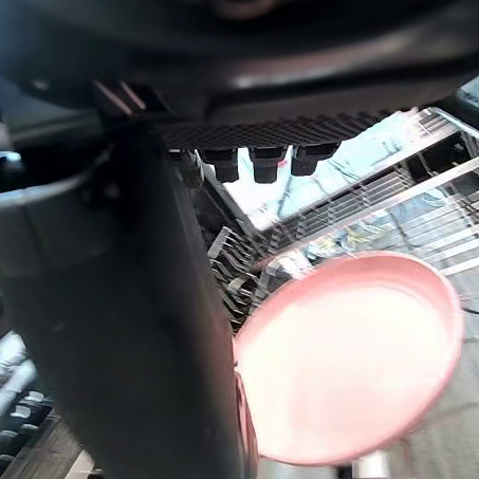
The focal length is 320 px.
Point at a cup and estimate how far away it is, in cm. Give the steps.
Location: (347, 353)
Opposite edges: (328, 260), (378, 448)
Span in pixels = √((378 - 328)² + (448 - 260)²) = 195 px
Actual span ≈ 17.2 cm
Distance from the camera = focal length × actual span / span in pixels = 320 × 17.2 / 195 = 28.2 cm
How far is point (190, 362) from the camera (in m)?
0.062
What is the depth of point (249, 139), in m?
0.077
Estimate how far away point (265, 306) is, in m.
0.358
